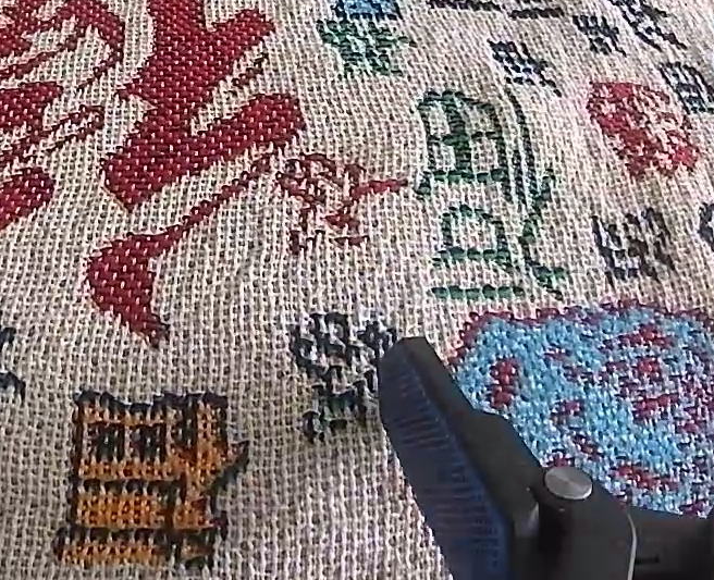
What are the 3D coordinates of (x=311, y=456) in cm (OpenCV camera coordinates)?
(-0.7, 3.1, 12.5)

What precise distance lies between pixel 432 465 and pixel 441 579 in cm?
3.3

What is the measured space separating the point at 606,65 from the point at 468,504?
0.158 meters

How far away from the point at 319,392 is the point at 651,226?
0.321 feet

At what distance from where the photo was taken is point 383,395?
11.9 centimetres

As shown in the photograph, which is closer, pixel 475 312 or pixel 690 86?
pixel 475 312

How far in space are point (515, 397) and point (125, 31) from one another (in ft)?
0.461

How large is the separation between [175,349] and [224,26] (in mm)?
99

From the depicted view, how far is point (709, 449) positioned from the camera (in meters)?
0.138

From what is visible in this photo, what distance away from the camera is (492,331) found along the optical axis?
144 millimetres

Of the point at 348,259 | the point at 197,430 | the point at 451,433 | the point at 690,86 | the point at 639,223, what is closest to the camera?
the point at 451,433

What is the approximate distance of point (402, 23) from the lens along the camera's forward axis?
0.623ft

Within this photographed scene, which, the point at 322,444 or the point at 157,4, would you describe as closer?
the point at 322,444

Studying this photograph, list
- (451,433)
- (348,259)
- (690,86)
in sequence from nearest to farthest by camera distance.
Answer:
(451,433) < (348,259) < (690,86)

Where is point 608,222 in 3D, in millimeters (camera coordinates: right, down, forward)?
(66, -14, 164)

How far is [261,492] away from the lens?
11.9 cm

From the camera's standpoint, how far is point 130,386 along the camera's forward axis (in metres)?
0.125

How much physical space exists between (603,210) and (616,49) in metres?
0.068

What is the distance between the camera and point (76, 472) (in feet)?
0.376

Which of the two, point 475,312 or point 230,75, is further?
point 230,75

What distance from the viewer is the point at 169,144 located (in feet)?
0.507

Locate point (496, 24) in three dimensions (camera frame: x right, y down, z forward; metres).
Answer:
(0.048, -0.080, 0.197)

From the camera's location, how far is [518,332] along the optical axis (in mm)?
144
